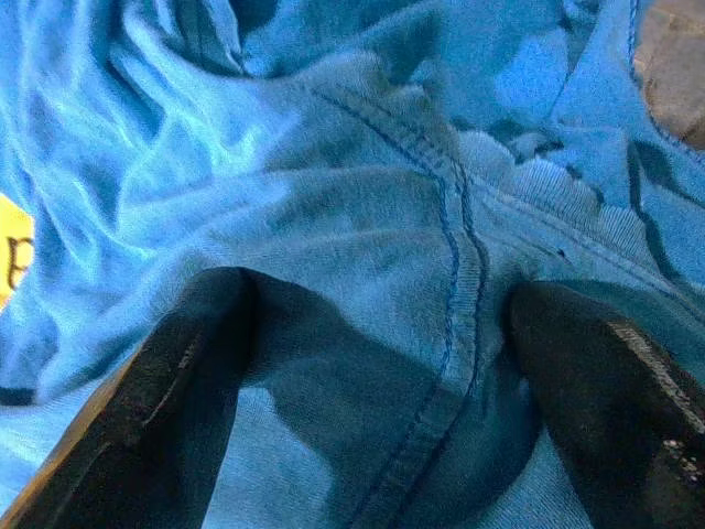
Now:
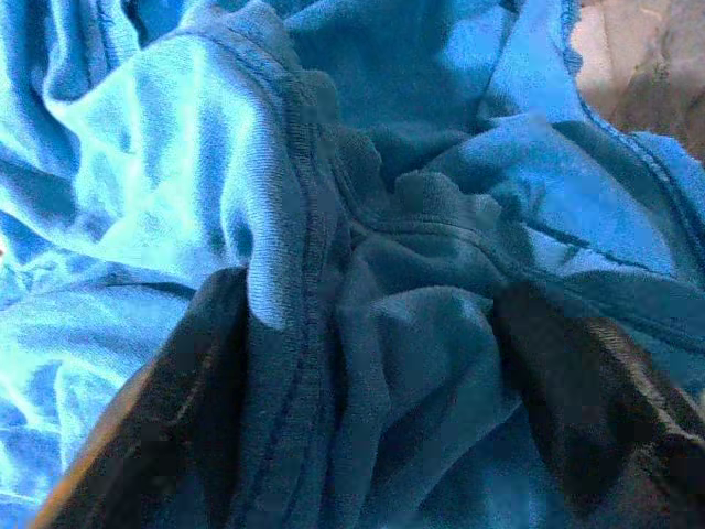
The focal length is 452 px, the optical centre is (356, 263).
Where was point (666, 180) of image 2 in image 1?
out of view
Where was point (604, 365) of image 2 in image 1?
on the gripper
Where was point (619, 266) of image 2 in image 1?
out of view
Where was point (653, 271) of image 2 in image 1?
out of view
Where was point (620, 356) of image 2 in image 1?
on the gripper
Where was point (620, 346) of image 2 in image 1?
on the gripper
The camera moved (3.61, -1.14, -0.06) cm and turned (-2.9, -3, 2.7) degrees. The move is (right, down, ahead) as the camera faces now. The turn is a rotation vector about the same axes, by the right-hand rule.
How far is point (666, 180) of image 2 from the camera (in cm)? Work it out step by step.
Same point in image 1: out of view, so can't triangulate
Estimated depth ≈ 12.7 cm
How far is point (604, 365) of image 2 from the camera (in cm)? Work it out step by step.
Same point in image 1: it moves with the camera, so can't triangulate
Estimated depth ≈ 6.7 cm
